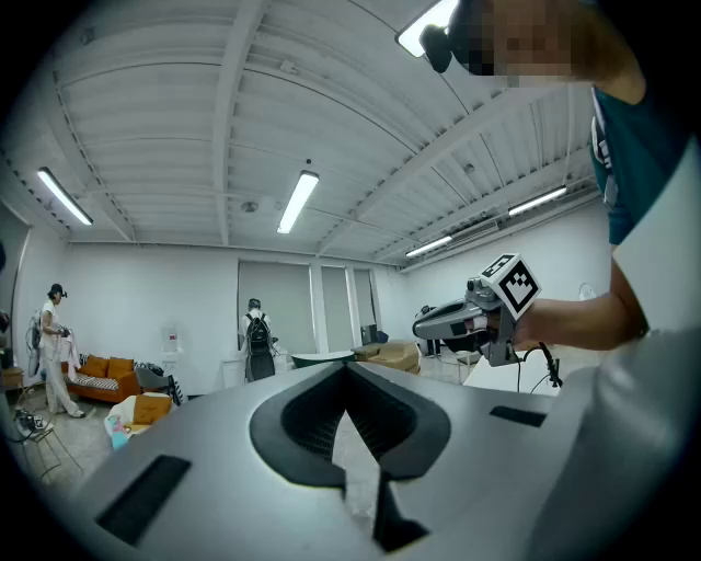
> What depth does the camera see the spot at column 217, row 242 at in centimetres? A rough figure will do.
263
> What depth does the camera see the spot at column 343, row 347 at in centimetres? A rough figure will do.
395
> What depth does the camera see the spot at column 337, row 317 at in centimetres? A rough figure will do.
409
